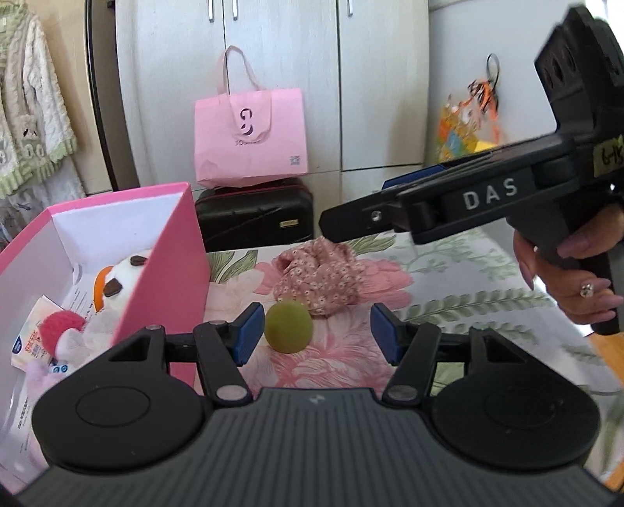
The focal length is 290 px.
Question: Which is nearer in depth, the spot at (x=362, y=62) or the spot at (x=276, y=274)?
Answer: the spot at (x=276, y=274)

Question: Which is nearer in depth, the spot at (x=393, y=440) or the spot at (x=397, y=169)?
Answer: the spot at (x=393, y=440)

Question: Which is nearer in depth, the spot at (x=171, y=20) or the spot at (x=233, y=408)?
Answer: the spot at (x=233, y=408)

Question: How far does the camera sit from the spot at (x=266, y=75)? Roughly is fine.
Answer: 777 mm

